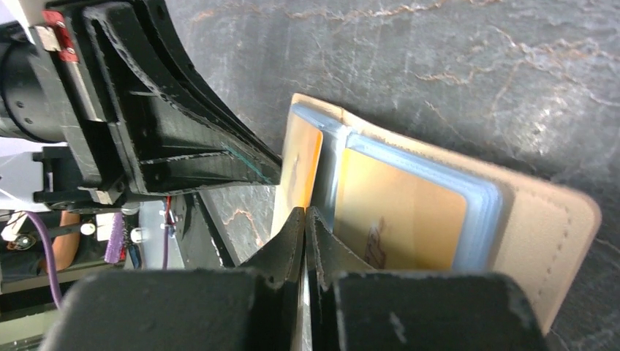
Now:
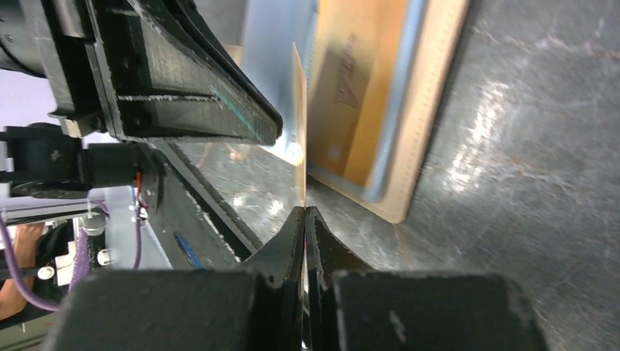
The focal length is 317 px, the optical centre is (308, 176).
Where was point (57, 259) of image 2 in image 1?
[98, 217]
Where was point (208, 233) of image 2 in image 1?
hidden
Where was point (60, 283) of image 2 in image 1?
[99, 238]
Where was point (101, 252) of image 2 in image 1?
[134, 230]
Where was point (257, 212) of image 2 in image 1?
hidden
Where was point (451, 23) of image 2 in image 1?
hidden
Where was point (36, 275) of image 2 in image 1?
[79, 231]
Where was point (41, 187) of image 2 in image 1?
[76, 205]
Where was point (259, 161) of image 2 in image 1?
hidden
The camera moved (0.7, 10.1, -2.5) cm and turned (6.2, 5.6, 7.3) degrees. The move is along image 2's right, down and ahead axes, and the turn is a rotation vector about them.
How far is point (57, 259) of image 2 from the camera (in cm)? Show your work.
In image 1: (98, 217)
Lens distortion: small
With the camera's turn undone = (98, 217) rotated by (-6.2, -5.6, -7.3) degrees = (54, 288)
Disparity in y = 288 − 259 = 29 px
Pixels from centre = 288 − 176 = 112 px
Depth = (focal length × move down − pixels from centre × move ahead) / disparity = (317 × 10.1 − 112 × (-2.5)) / 29 = (3201.7 − (-280)) / 29 = 3481.7 / 29 = 120.1 cm
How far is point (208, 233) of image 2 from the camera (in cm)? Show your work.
In image 1: hidden, so can't triangulate
Depth ≈ 30.8 cm
